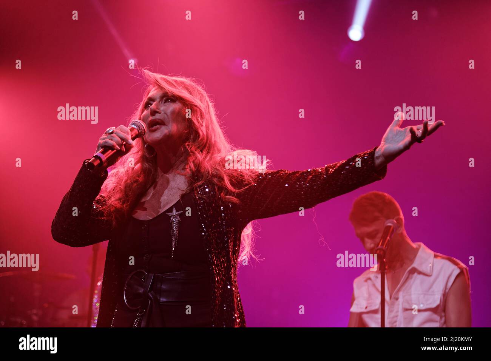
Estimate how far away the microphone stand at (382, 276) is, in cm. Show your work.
Edges: (380, 248), (384, 327)
Real size parallel to the image plane ~ 34.1 cm
Apparent size = sqrt((384 - 380)**2 + (327 - 248)**2) = 79 px
Focal length ~ 420 px
Distance from the camera = focal length * real size / apparent size = 420 * 34.1 / 79 = 181.3 cm
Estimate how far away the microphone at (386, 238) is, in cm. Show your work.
Edges: (393, 219), (378, 253)
Real size parallel to the image plane ~ 16.5 cm
Apparent size = sqrt((393 - 378)**2 + (253 - 219)**2) = 37 px
Distance from the camera = focal length * real size / apparent size = 420 * 16.5 / 37 = 187.3 cm
